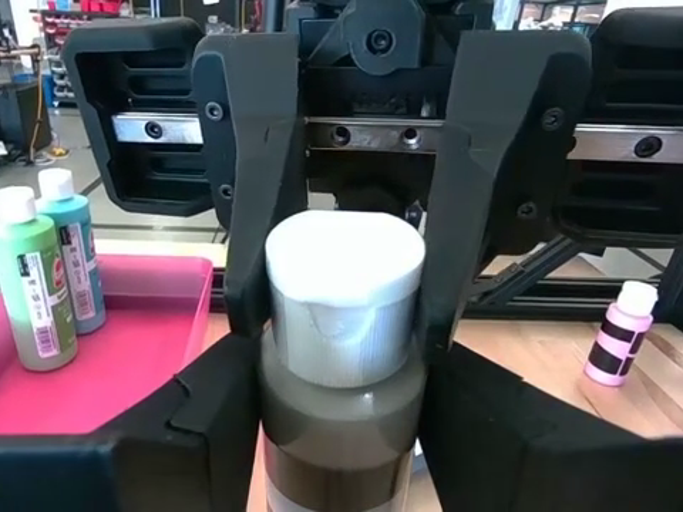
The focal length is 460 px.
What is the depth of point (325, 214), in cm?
8.5
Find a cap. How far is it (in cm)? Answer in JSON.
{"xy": [13, 198], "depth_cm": 35.9}
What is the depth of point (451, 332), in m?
0.074
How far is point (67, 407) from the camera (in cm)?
37.9
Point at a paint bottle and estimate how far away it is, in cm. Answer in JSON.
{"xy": [23, 229], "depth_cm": 36.4}
